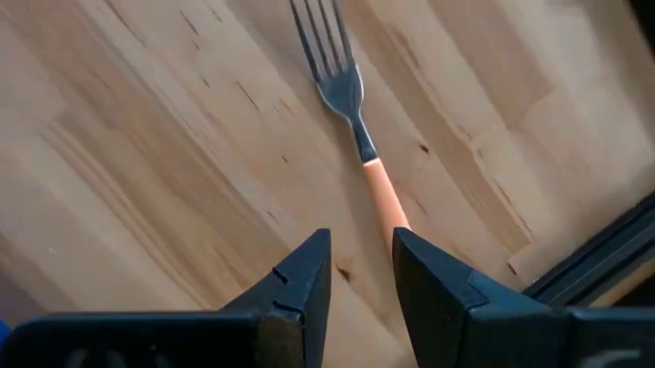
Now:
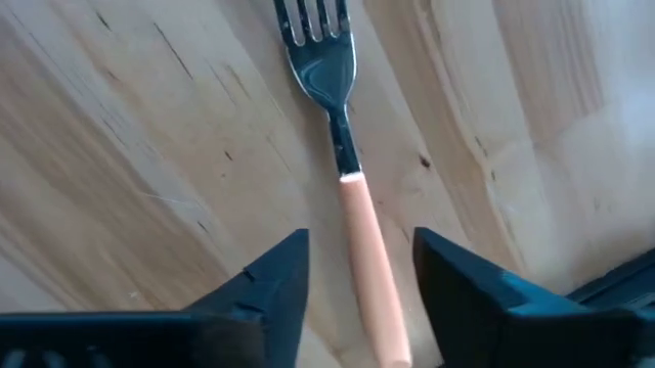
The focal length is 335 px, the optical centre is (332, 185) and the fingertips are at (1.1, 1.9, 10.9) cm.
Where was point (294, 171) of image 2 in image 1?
[330, 165]
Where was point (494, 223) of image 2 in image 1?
[490, 190]
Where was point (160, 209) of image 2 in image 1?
[242, 204]
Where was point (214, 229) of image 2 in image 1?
[279, 216]
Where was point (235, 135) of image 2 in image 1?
[288, 145]
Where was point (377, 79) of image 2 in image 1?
[378, 96]
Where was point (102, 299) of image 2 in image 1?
[205, 278]
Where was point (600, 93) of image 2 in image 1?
[546, 79]
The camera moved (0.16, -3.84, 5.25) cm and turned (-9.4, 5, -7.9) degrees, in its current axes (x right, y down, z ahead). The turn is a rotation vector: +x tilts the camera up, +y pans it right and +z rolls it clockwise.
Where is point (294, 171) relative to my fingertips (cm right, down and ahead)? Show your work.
In image 1: (330, 165)
Lens distortion: small
Corrected for the turn = (330, 165) rotated by (9.4, -5, 7.9) degrees = (307, 107)
Shift in y = 107 - 171 = -64 px
Pixels from centre = 107 - 185 = -78 px
Depth = (focal length * move down - pixels from centre * move ahead) / shift = (335 * (-3.84) - (-78) * 5.25) / (-64) = (-1286.4 - (-409.5)) / (-64) = -876.9 / (-64) = 13.7 cm
Right of the camera = (x - centre x) * depth / focal length = (294 - 332) * 13.7 / 335 = -1.6 cm
Down from the camera = (y - centre y) * depth / focal length = (171 - 185) * 13.7 / 335 = -0.6 cm
From the fingertips = (right, down, depth) - fingertips = (-1.6, -0.6, 13.7) - (1.1, 1.9, 10.9) = (-2.7, -2.5, 2.8) cm
Between the fingers? no
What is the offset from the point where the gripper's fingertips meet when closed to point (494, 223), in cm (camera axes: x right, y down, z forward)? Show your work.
In image 1: (490, 190)
Lens distortion: small
Corrected for the turn = (490, 190) rotated by (9.4, -5, 7.9) degrees = (458, 155)
Shift in y = 155 - 223 = -68 px
Pixels from centre = 155 - 185 = -30 px
Depth = (focal length * move down - pixels from centre * move ahead) / shift = (335 * (-3.84) - (-30) * 5.25) / (-68) = (-1286.4 - (-157.5)) / (-68) = -1128.9 / (-68) = 16.6 cm
Right of the camera = (x - centre x) * depth / focal length = (494 - 332) * 16.6 / 335 = 8.0 cm
Down from the camera = (y - centre y) * depth / focal length = (223 - 185) * 16.6 / 335 = 1.9 cm
From the fingertips = (right, down, depth) - fingertips = (8.0, 1.9, 16.6) - (1.1, 1.9, 10.9) = (6.9, 0.0, 5.7) cm
Between the fingers? no
